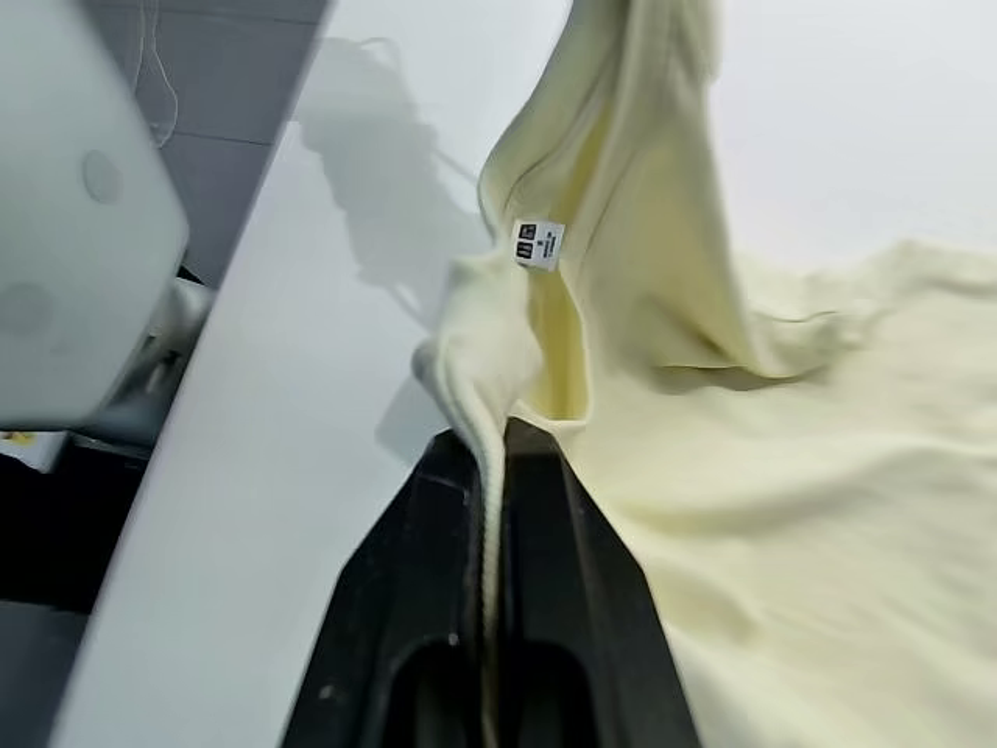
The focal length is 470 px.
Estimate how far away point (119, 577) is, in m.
0.239
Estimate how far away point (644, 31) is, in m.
0.131
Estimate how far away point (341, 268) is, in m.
0.307
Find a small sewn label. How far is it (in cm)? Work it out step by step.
Position in the image: (538, 240)
Edges: (532, 268), (541, 220)
Apparent size = √((541 − 532)² + (268 − 220)²) = 49 px
True size ≈ 1.5 cm
Depth = focal length × true size ÷ apparent size = 470 × 1.5 ÷ 49 = 14.4 cm
